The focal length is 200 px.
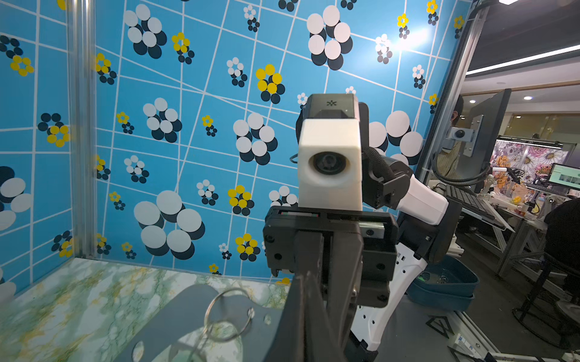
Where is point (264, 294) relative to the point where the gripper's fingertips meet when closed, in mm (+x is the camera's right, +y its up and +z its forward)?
(-115, -316, 528)

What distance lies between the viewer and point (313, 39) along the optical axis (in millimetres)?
563

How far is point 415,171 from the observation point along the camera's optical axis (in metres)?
0.67

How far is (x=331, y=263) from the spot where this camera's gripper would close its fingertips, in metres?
0.03

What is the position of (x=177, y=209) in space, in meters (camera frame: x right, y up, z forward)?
(-0.407, -0.125, 0.658)

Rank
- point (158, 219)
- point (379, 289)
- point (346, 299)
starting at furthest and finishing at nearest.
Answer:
point (158, 219) > point (379, 289) > point (346, 299)

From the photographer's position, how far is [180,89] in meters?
0.57

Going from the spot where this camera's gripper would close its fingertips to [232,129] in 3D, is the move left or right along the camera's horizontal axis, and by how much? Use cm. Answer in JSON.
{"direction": "left", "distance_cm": 21.1}

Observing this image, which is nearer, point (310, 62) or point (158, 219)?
point (310, 62)

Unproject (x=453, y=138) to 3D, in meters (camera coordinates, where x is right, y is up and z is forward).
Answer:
(0.460, 0.083, 0.617)

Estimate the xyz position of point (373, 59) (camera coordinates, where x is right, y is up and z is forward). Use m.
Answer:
(0.205, 0.294, 0.588)

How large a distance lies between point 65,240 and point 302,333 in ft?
2.88

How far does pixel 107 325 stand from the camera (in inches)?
17.91

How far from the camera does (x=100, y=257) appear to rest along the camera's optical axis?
0.67 meters

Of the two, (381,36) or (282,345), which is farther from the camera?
(381,36)

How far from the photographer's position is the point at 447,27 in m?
0.59

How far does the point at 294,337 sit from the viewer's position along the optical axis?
0.06m

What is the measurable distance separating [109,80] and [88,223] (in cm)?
41.1

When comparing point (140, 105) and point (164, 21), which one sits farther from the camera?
point (140, 105)

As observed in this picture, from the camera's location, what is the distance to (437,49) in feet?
1.96

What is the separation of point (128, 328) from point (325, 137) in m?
0.65

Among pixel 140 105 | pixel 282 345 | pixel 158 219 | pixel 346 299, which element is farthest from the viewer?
pixel 158 219

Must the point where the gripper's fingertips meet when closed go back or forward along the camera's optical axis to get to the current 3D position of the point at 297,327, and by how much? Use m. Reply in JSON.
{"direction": "back", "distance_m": 0.030}

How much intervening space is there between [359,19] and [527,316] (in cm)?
302.0

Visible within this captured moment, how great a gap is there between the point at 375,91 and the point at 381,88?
1.8 centimetres

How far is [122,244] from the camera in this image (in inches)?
26.26
